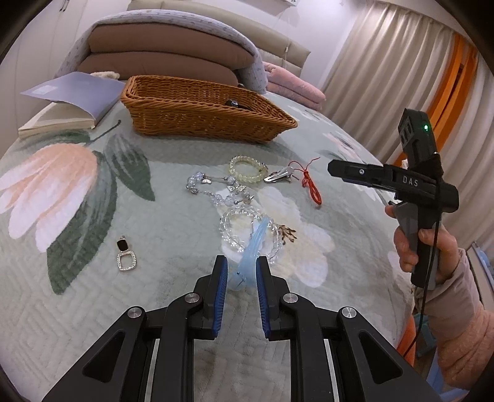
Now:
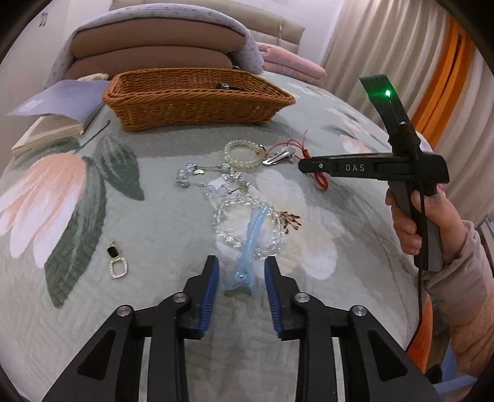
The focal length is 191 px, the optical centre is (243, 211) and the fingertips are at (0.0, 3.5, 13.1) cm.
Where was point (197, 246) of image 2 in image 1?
[204, 248]
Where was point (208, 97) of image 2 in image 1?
[220, 112]
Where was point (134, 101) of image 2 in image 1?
[152, 105]
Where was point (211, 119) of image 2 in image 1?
[219, 134]
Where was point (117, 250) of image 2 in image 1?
[127, 244]
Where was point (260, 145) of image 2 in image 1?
[263, 163]
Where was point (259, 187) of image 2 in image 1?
[260, 201]
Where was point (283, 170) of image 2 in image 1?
[282, 188]
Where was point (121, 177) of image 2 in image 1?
[132, 177]
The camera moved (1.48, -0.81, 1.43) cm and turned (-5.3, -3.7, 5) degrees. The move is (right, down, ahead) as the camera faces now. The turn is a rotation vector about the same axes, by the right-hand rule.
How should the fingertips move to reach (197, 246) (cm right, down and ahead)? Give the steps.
Match in image 1: (204, 248)
Lens distortion: small
Without the rotation = (204, 248) rotated by (5.3, 3.7, -5) degrees = (220, 232)
Parallax in x = 220 - 197 = 23 px
Pixels from centre = 220 - 243 = -23 px
Depth = (focal length * move right - pixels from centre * move ahead) / parallax = (191 * 1.48 - (-23) * 1.43) / 23 = (282.68 - (-32.89)) / 23 = 315.57 / 23 = 13.7 cm
Right of the camera = (x - centre x) * depth / focal length = (197 - 243) * 13.7 / 191 = -3.3 cm
Down from the camera = (y - centre y) * depth / focal length = (246 - 211) * 13.7 / 191 = 2.5 cm
From the fingertips = (right, down, depth) - fingertips = (-3.3, 2.5, 13.7) - (0.0, 3.5, 13.1) = (-3.3, -1.0, 0.6) cm
Between the fingers? maybe
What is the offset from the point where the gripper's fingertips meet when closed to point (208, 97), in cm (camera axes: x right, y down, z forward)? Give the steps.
Match in image 1: (220, 112)
Lens distortion: too large to triangulate
Estimated depth ≈ 19.6 cm
Right of the camera ≈ -4.2 cm
Down from the camera ≈ -13.6 cm
From the fingertips = (right, down, depth) - fingertips = (-4.2, -13.6, 19.6) - (0.0, 3.5, 13.1) = (-4.2, -17.1, 6.5) cm
Between the fingers? no
